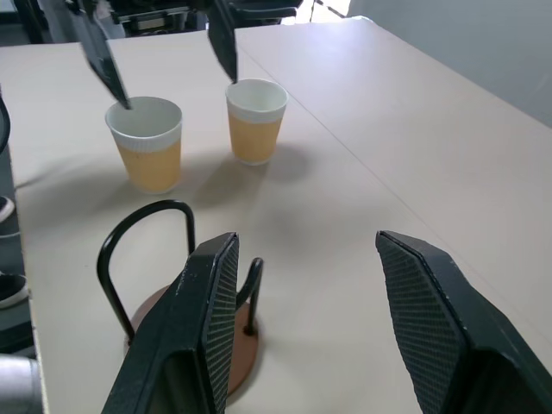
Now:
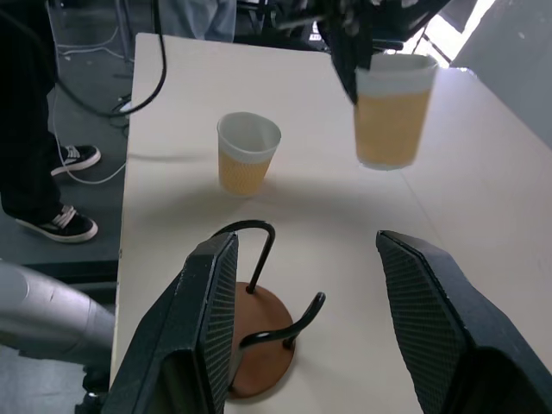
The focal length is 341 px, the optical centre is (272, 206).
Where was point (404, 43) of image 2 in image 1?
[296, 9]
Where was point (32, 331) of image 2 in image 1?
out of view
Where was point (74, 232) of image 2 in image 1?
[5, 295]
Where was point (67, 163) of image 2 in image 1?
out of view
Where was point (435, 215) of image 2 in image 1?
[367, 156]
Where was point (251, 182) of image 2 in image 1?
[166, 172]
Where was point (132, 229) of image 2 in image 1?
[39, 262]
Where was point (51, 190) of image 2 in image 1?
out of view
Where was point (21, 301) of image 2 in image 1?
out of view
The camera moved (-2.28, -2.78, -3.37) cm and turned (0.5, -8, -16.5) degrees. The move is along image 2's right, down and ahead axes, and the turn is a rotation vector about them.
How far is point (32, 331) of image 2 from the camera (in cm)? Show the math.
Match in image 1: out of view, so can't triangulate
Estimated depth ≈ 43.4 cm
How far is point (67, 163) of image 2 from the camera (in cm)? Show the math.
Match in image 1: out of view, so can't triangulate
Estimated depth ≈ 121.7 cm
